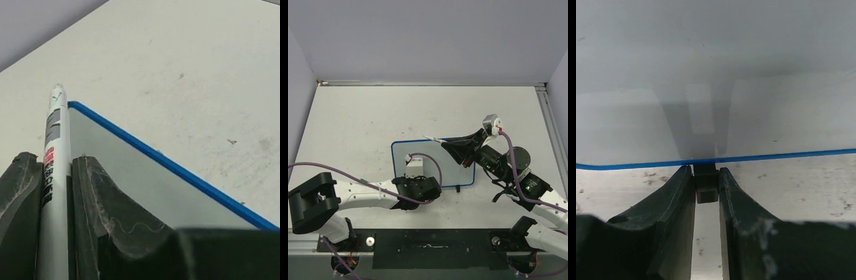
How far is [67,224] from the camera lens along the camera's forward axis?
0.352 ft

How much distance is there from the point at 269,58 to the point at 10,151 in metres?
0.42

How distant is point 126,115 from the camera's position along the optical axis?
0.63 metres

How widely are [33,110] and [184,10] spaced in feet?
1.13

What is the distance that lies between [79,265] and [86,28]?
0.78m

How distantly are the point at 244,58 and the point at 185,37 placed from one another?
117mm

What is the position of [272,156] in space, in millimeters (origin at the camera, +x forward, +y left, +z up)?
(532, -155, -19)

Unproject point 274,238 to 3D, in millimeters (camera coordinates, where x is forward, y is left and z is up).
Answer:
(36, -10, -8)

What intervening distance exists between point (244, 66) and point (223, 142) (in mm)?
152

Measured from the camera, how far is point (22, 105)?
0.70 m

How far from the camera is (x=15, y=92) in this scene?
0.73 meters

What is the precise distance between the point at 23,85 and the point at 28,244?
2.238 ft

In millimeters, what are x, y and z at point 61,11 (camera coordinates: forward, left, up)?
(833, 164, 268)

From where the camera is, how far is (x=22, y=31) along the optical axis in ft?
2.60

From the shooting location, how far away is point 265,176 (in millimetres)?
514

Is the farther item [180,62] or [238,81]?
[180,62]

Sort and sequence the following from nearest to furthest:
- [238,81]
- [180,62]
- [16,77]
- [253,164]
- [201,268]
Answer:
[201,268], [253,164], [238,81], [180,62], [16,77]

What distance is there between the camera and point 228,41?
696 millimetres

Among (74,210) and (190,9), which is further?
(190,9)

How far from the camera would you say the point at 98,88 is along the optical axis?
0.68 meters

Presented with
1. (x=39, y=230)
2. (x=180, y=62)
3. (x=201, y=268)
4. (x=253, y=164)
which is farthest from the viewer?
(x=180, y=62)

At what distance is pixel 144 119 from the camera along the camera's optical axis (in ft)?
2.02

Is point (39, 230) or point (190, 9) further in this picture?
point (190, 9)
